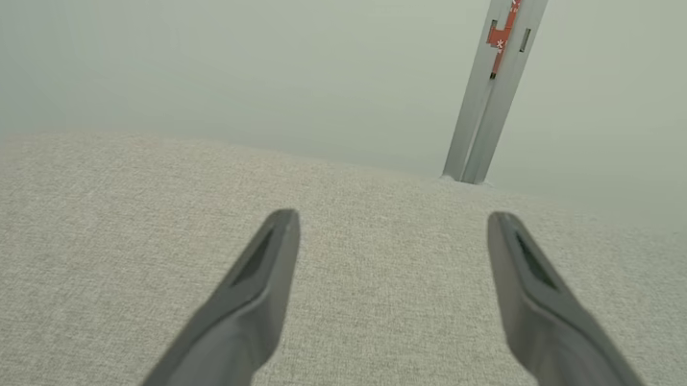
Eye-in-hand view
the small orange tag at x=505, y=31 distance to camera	27 in
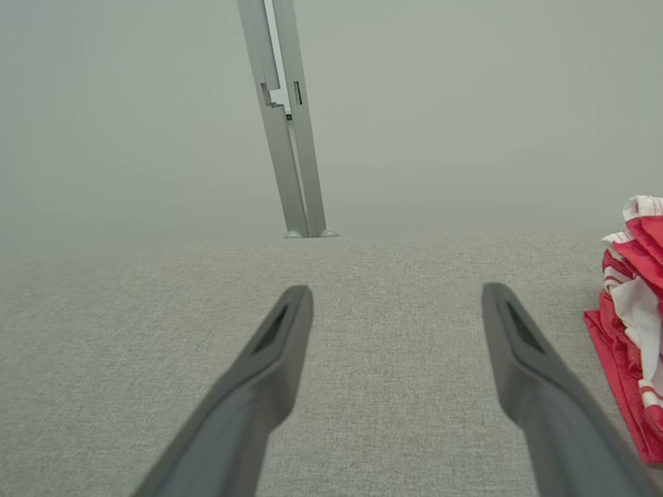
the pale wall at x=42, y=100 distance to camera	31 in
